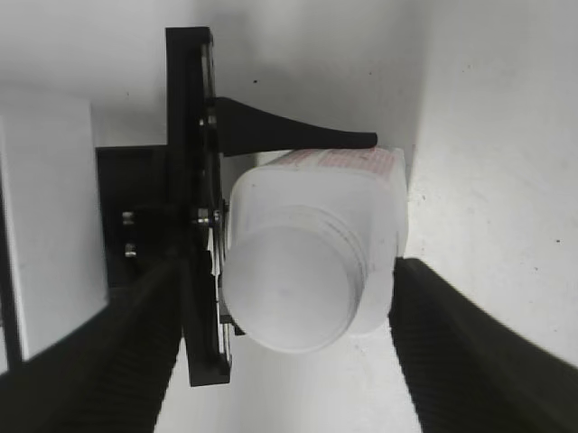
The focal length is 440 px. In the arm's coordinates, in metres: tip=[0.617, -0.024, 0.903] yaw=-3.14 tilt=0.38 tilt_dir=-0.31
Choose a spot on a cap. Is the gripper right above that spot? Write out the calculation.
Cap: pixel (290, 289)
Where the gripper would land: (287, 292)
Error right in the image ≈ 0.004 m
Error up in the image ≈ 0.006 m
Image right, in the arm's axes = (cos(yaw), sin(yaw)) = (cos(-3.14), sin(-3.14)) = (-1.000, -0.002)
Image up, in the arm's axes = (-sin(yaw), cos(yaw)) = (0.002, -1.000)
Move = error right × image right + error up × image up = 0.004 × (-1.000, -0.002) + 0.006 × (0.002, -1.000) = (-0.004, -0.006) m
Goal = tip + move = (0.617, -0.024) + (-0.004, -0.006) = (0.613, -0.030) m
Length of the move = √((-0.004)² + (-0.006)²) = 0.007 m
Lined up (within 0.02 m)? 0.007 < 0.02, so yes
